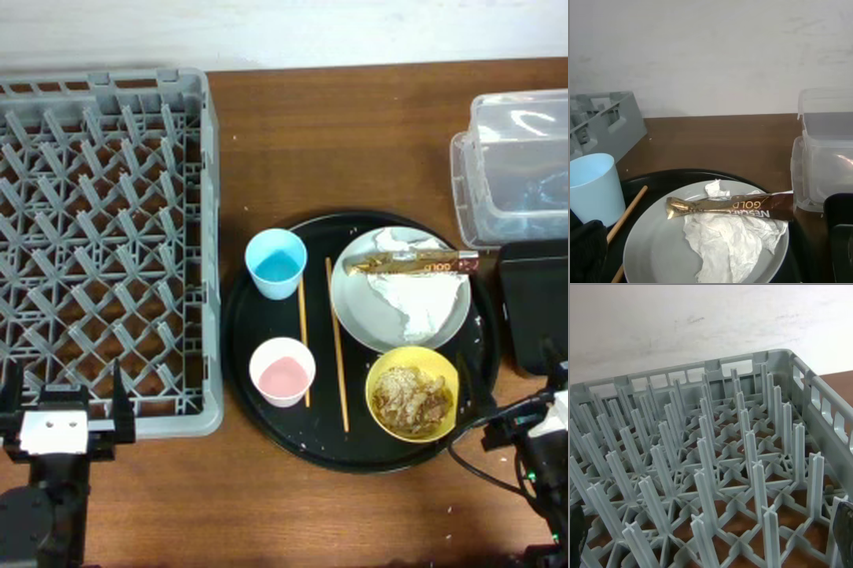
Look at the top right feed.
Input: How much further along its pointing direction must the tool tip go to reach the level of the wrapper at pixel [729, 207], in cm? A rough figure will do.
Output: Around 16 centimeters.
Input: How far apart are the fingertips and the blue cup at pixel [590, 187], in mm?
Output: Around 263 millimeters.
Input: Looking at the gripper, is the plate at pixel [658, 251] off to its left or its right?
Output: Left.
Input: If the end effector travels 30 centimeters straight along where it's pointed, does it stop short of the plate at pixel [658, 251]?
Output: Nope.
